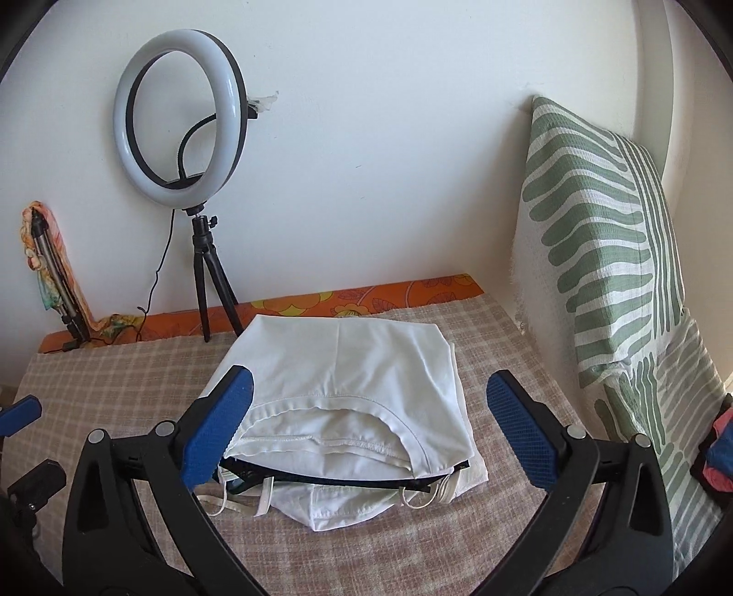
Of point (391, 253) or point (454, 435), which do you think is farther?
point (391, 253)

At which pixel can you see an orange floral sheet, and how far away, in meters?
(367, 293), 0.539 meters

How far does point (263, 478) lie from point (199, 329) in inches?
13.01

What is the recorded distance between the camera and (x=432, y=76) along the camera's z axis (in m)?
0.325

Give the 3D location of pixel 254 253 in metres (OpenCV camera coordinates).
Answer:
(-0.191, -0.061, 0.449)

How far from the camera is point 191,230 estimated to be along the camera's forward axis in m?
0.393

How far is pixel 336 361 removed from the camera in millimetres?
292

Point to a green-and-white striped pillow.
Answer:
(605,256)

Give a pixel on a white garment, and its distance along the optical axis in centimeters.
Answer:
[348, 381], 26.6 centimeters

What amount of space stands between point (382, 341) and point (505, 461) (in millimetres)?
221

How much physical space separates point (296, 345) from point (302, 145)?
27.4 cm

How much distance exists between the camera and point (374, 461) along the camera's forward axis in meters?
0.207

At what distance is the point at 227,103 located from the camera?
207 mm

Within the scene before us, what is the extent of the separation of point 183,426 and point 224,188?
0.395 meters

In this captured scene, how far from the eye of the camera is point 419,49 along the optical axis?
29.4 cm

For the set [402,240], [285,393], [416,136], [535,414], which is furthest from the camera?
[402,240]

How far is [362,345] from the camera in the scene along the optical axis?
0.994 ft

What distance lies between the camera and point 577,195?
13.69 inches

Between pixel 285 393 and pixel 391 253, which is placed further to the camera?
pixel 391 253

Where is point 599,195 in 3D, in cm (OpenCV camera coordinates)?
(38.8, -15.6, 33.5)
